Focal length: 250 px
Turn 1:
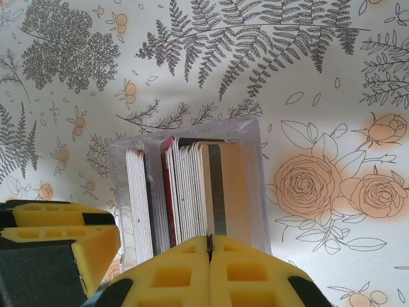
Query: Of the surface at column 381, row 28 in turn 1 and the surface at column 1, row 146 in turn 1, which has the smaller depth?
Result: the surface at column 381, row 28 in turn 1
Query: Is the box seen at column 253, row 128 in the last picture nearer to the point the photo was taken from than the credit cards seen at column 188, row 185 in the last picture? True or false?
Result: false
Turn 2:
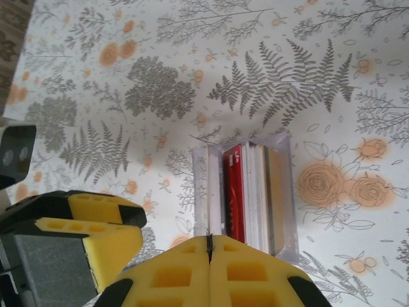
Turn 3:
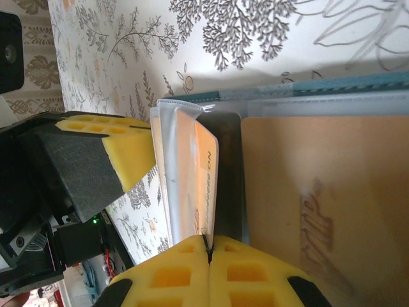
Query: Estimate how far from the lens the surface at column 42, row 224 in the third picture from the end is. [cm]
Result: 16.3 centimeters
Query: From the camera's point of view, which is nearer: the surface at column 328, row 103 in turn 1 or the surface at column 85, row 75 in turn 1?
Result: the surface at column 328, row 103 in turn 1
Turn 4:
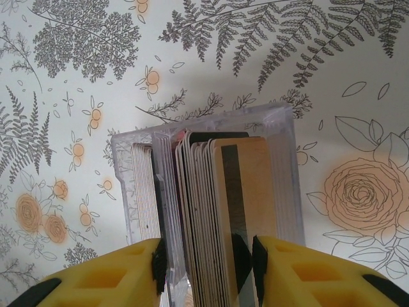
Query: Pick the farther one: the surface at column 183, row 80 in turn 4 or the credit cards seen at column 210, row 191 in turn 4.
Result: the surface at column 183, row 80 in turn 4
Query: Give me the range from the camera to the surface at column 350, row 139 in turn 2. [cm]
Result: 23.7 centimeters
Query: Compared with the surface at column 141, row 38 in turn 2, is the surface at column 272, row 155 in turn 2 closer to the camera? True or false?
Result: true
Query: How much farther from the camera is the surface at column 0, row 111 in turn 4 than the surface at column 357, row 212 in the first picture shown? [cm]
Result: 10.4 centimeters
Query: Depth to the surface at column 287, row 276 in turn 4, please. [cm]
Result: 6.2 centimeters
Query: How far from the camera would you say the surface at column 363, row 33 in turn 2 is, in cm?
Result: 24.4 centimeters
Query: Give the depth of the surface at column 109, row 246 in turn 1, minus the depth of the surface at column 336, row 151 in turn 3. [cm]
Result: 9.0 centimeters
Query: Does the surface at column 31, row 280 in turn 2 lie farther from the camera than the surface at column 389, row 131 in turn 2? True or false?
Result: false
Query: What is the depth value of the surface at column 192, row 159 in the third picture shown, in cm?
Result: 10.6 centimeters
